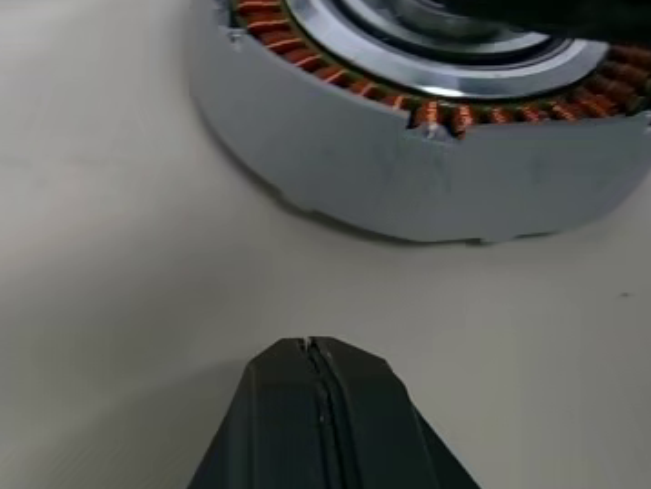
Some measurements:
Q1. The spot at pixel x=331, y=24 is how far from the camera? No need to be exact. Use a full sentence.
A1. The z-distance from the camera to the spot at pixel x=331, y=24 is 126 millimeters.

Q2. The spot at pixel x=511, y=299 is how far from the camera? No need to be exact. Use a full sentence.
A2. The z-distance from the camera to the spot at pixel x=511, y=299 is 124 millimeters.

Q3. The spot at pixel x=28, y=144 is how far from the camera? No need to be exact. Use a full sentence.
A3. The z-distance from the camera to the spot at pixel x=28, y=144 is 128 millimeters.

